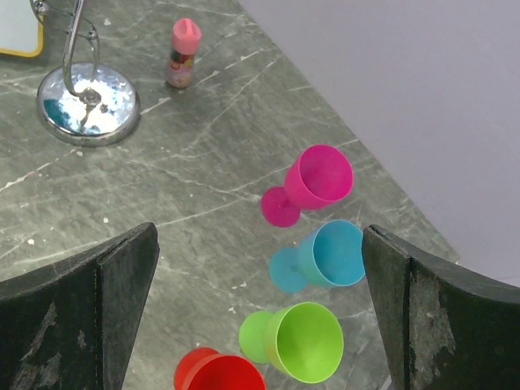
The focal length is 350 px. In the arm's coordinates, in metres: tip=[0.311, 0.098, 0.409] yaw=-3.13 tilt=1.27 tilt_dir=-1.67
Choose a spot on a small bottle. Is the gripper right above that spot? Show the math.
Small bottle: at (187, 34)
Where the gripper would land: (175, 293)
Offset right in the picture ≈ -0.032 m, after correcting for the viewing angle (in raw pixels, the point is right of the landing spot)
Offset up in the picture ≈ 0.354 m
Picture right, in the arm's axes = (cos(yaw), sin(yaw)) = (cos(-3.13), sin(-3.13)) = (-1.000, -0.012)
Picture up, in the arm's axes = (-sin(yaw), cos(yaw)) = (0.012, -1.000)
Move = offset right × picture right + offset up × picture up = -0.032 × (-1.000, -0.012) + 0.354 × (0.012, -1.000) = (0.036, -0.354) m
Target = tip + move = (0.311, 0.098) + (0.036, -0.354) = (0.347, -0.256) m
Length of the move = √(0.036² + (-0.354)²) = 0.356 m
Lined up (within 0.02 m)? 0.356 ≥ 0.02, so no
